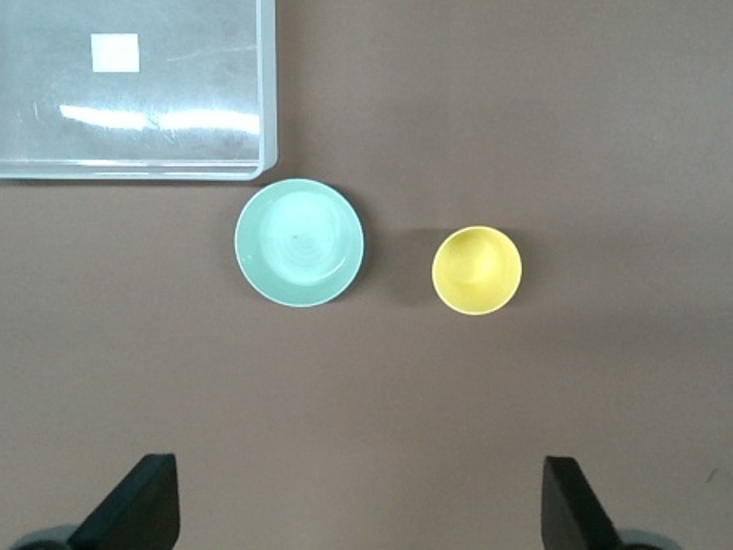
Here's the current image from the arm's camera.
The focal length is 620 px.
Estimate depth: the cup at (477, 269). No need to be exact.
Roughly 60 cm.

Quick one: depth of the bowl at (298, 242)? No need to be exact.
It's roughly 62 cm from the lens.

How far off is point (380, 32) from whoever took this picture? No need to be exact.
Estimated at 58 cm.

How far do you reckon the bowl at (298, 242) is from the cup at (477, 269)? No need to be exact.
Estimated: 18 cm.

is the camera less than 77 cm away from point (288, 24)
Write 1 for yes and 0 for no.
1

From this vantage point, how far off is point (36, 478)? No need to be exact.
68 cm.

